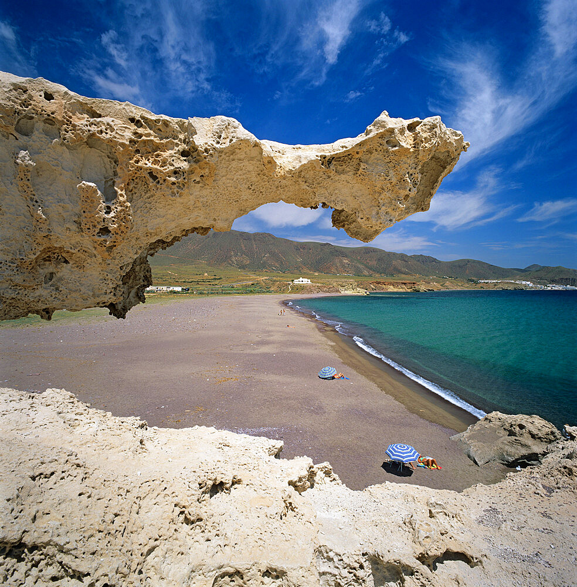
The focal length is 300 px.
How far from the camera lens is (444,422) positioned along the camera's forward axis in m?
12.8

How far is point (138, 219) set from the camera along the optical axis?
536cm

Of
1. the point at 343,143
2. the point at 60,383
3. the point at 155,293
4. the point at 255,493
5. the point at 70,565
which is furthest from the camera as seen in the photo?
the point at 155,293

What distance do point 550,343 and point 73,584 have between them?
39.0m

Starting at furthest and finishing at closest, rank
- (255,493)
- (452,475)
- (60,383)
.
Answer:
(60,383) > (452,475) > (255,493)

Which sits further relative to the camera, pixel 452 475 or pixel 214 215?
pixel 452 475

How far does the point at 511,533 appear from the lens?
4.61m

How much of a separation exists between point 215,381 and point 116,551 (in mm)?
12646

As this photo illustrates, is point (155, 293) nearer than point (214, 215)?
No

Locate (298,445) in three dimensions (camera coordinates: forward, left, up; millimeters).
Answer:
(9914, -315, -4958)

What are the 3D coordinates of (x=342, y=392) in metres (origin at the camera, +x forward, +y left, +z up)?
(14.94, -2.66, -4.85)

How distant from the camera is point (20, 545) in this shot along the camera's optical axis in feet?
7.95

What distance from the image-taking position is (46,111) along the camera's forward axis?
4352 millimetres

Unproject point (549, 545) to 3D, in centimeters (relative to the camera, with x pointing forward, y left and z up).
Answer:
(445, -382, -368)

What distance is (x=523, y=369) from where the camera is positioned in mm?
20625

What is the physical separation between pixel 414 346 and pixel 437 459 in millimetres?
19408

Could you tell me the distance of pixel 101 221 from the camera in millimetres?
4918

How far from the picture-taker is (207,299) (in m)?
62.0

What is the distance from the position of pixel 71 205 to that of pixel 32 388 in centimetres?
1148

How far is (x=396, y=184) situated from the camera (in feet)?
19.2

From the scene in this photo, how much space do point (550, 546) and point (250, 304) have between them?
179ft

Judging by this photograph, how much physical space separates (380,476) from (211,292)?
73993 mm

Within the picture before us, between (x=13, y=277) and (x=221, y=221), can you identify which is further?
(x=221, y=221)
